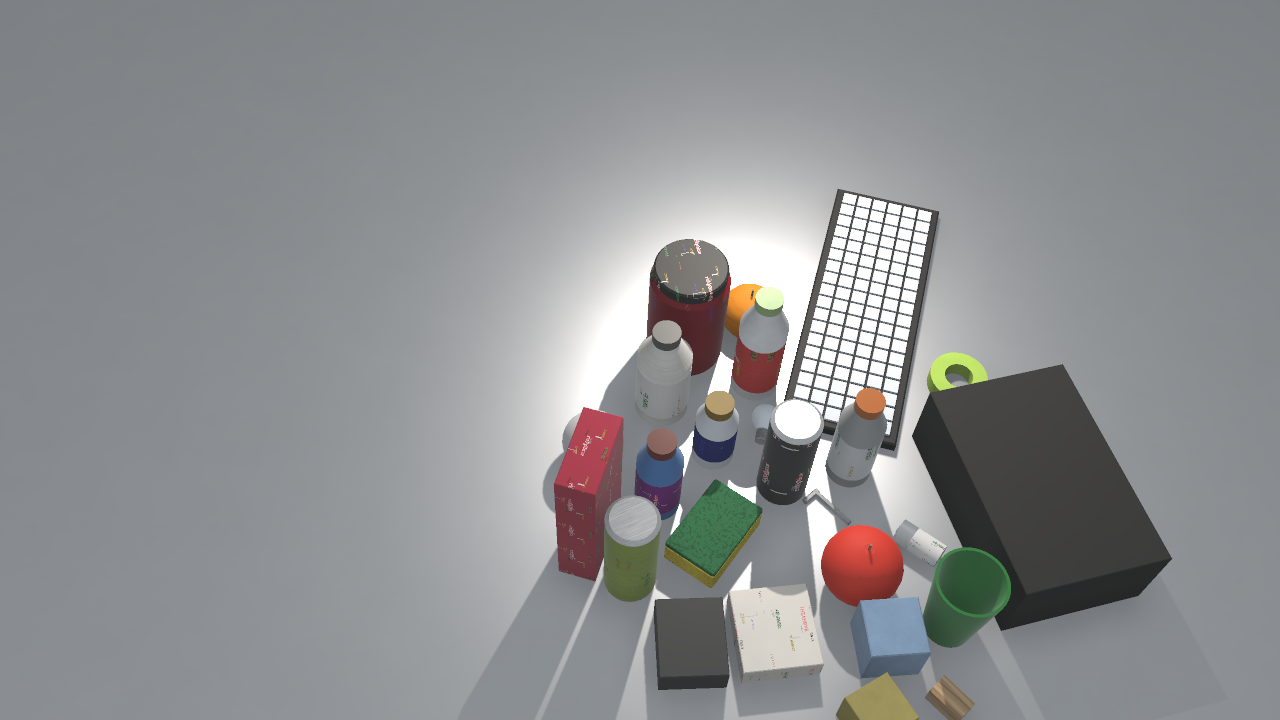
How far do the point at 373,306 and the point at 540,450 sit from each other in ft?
0.923

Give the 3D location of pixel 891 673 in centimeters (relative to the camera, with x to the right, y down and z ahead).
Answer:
(24.4, 30.5, 116.4)

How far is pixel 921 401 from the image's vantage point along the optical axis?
4.452 ft

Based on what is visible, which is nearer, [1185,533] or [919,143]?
[1185,533]

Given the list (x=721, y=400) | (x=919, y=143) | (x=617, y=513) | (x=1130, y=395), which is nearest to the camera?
(x=617, y=513)

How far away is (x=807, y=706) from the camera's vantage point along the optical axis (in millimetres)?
1152

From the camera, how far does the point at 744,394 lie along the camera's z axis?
4.416 ft

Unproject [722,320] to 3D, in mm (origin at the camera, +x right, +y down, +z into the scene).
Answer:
(90, -43, 1308)

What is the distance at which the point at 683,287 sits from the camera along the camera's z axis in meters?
1.251

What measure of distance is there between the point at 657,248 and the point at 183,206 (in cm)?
59.2

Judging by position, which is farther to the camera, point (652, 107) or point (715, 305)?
point (652, 107)

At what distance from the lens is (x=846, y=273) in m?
1.438

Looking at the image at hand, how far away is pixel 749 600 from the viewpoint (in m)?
1.183

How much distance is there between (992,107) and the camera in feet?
5.365

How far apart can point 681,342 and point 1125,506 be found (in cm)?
47.1

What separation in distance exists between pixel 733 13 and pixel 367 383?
0.787 m

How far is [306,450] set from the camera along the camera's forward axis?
129.6cm
